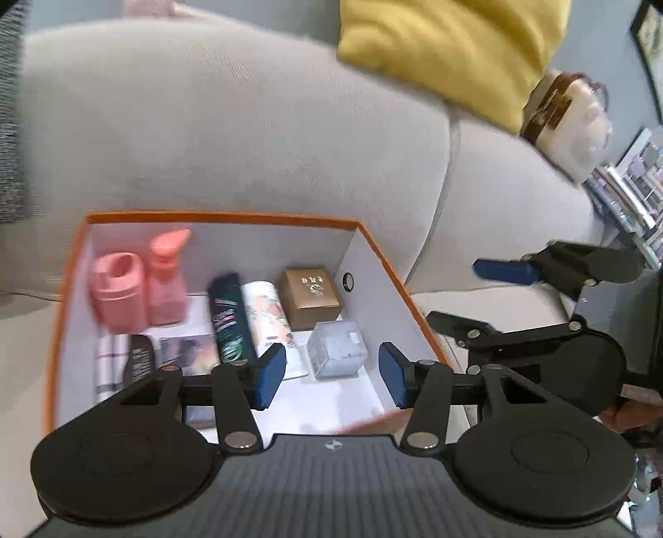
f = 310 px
nearer the camera? the white tube at <267, 315> or the grey sofa at <232, 124>
the grey sofa
Is it the orange-rimmed box at <373, 244> or the pink cup at <118, 292> that's farther from the camera?
the orange-rimmed box
Tell me the distance from the camera to the surface at <543, 171>.
0.521 m
distance the orange-rimmed box at <373, 244> and the brown box at <311, 296>
0.088 m
